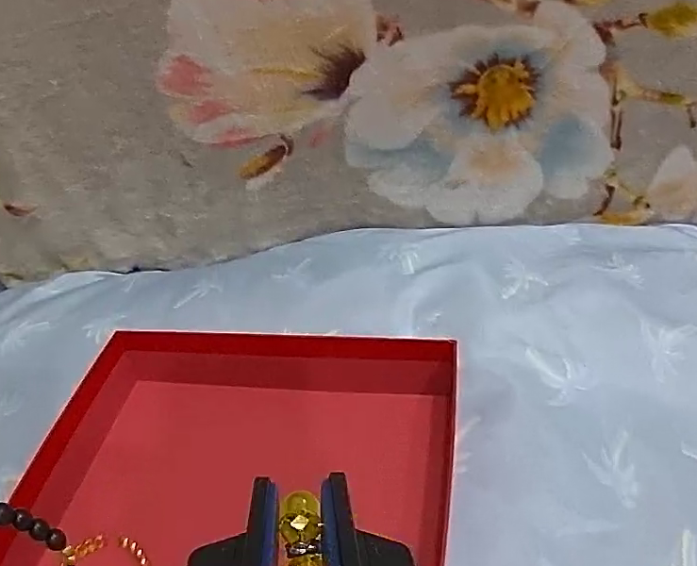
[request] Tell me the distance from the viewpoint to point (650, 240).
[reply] 18.1 inches.
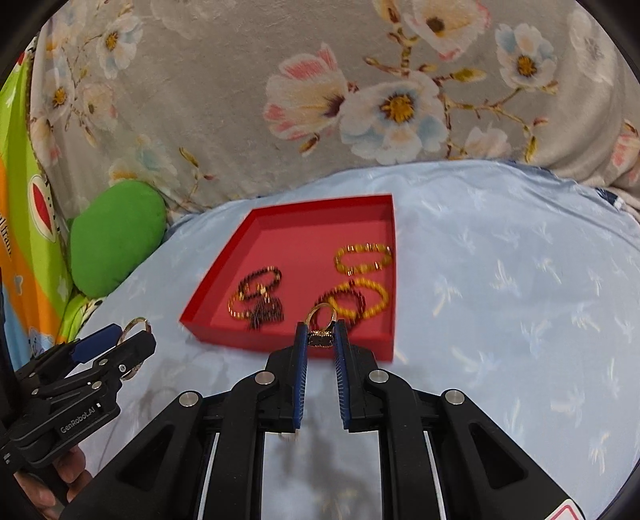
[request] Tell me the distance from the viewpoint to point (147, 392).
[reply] 9.3 inches.
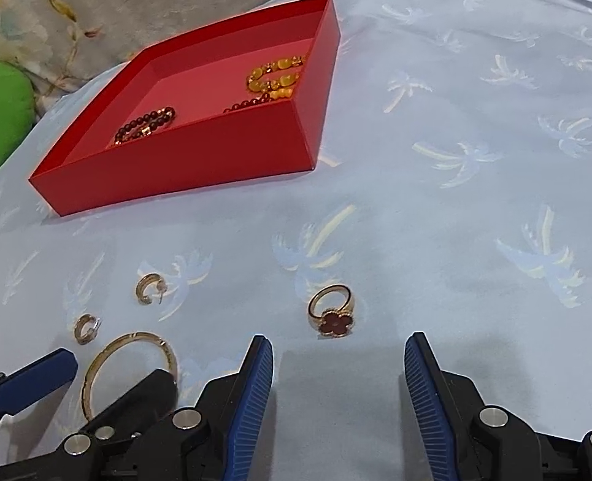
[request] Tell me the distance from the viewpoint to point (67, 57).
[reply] 21.7 inches.
